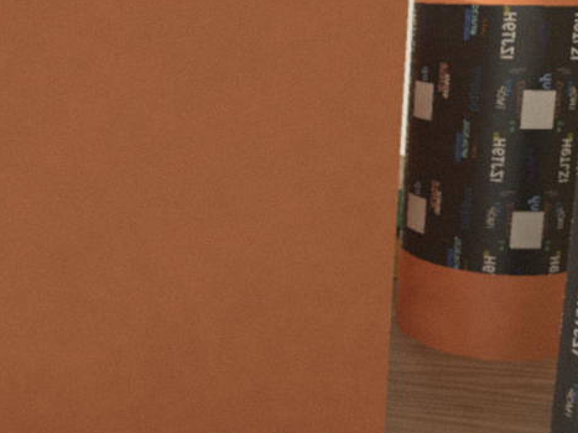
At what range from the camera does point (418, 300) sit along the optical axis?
1.394 ft

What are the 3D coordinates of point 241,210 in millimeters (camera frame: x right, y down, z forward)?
(-16, -2, 298)

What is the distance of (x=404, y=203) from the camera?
0.434 metres

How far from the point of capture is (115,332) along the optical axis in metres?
0.301

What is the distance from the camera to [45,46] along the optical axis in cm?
27.5

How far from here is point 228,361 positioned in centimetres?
31.0

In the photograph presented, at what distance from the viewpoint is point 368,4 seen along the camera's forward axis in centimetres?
28.7

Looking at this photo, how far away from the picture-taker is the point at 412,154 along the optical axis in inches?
16.54

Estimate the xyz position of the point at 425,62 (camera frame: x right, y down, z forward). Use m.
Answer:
(0.060, -0.068, 0.404)

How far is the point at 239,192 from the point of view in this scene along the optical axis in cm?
29.6

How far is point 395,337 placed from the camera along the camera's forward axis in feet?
1.424

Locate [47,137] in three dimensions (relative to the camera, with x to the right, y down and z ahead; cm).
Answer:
(-7.6, -2.5, 28.2)
